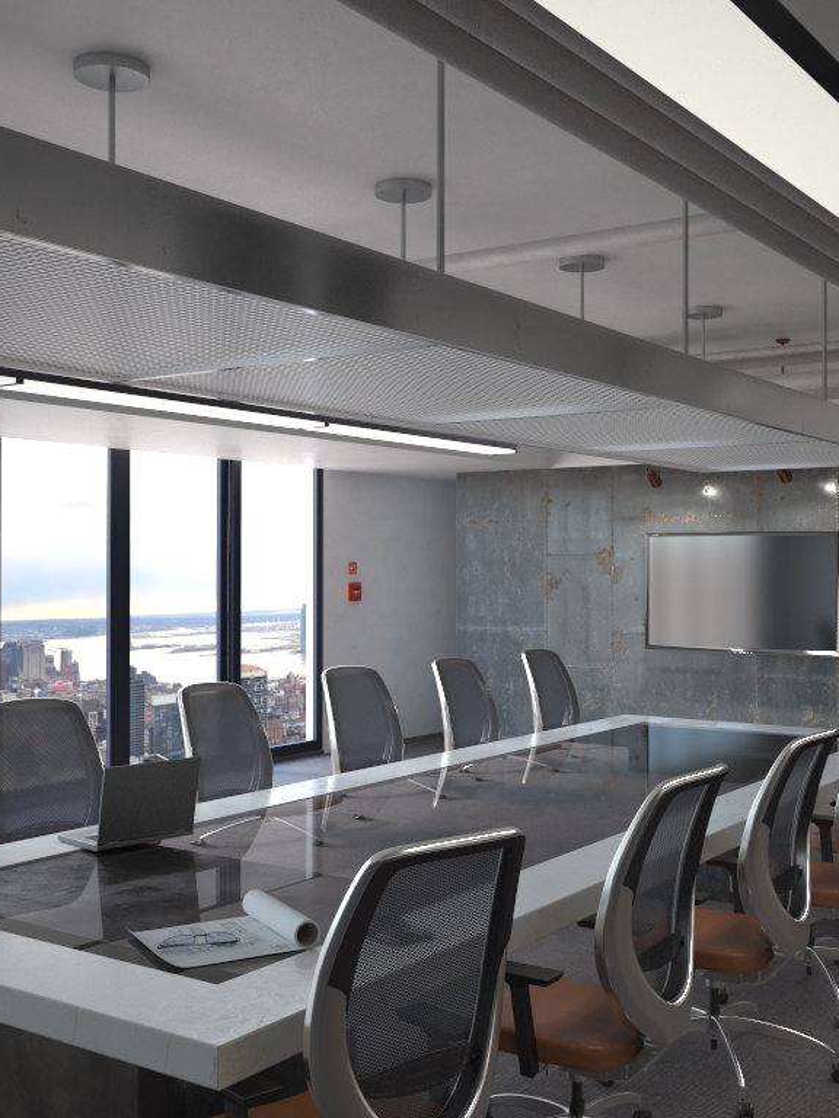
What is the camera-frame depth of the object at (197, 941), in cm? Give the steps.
Edge pixels: (159, 943), (238, 937)
Real size across the line of sight ≈ 19.3 cm
Apparent size = √((238 − 159)² + (943 − 937)²) = 79 px
Focal length ≈ 1290 px
Depth = focal length × real size / apparent size = 1290 × 19.3 / 79 = 315.2 cm
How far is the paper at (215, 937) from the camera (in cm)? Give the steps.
Edge pixels: (139, 942), (305, 915)
Real size across the line of sight ≈ 41.9 cm
Apparent size = √((305 − 139)² + (942 − 915)²) = 168 px
Depth = focal length × real size / apparent size = 1290 × 41.9 / 168 = 321.7 cm
